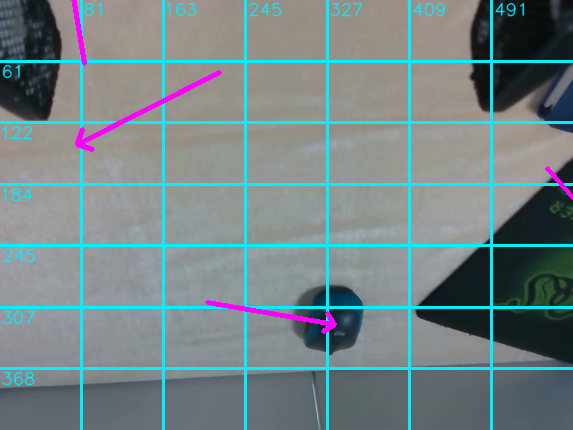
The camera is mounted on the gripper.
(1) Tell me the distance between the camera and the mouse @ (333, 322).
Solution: 0.547 meters
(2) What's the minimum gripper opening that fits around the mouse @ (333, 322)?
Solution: 0.053 meters
